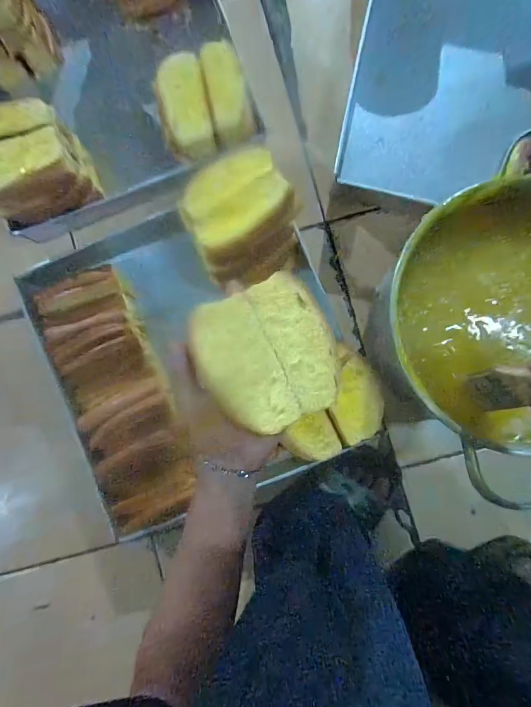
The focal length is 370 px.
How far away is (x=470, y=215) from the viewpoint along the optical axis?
1.349 ft

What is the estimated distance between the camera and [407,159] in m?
0.590

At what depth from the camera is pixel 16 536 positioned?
27.12 inches

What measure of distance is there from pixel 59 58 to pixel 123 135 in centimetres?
17.3

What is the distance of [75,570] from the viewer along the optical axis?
59.9cm

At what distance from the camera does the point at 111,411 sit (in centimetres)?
54.3

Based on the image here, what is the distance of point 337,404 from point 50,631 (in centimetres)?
57.0

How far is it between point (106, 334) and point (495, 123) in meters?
0.694

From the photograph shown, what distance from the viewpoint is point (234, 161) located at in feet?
1.574

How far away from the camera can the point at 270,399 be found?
0.311 m

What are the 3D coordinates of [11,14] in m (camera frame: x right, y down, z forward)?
(-0.369, -0.494, 0.537)

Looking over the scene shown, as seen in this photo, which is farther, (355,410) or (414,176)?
(414,176)

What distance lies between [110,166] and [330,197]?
0.373 m

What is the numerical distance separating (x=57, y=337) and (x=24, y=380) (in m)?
0.302

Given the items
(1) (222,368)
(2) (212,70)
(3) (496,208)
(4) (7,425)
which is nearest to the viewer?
(1) (222,368)

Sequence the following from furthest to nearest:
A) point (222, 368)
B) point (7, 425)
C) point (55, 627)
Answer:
point (7, 425), point (55, 627), point (222, 368)

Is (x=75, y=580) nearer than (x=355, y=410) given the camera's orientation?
No

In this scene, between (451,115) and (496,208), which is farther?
(451,115)

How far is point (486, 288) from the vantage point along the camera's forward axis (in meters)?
0.423

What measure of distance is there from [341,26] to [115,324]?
0.601 metres

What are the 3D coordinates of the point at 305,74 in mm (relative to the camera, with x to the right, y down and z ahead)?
(65, -456, 603)

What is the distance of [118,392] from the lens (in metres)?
0.554

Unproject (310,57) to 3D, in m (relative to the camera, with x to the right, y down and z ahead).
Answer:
(0.074, -0.485, 0.605)
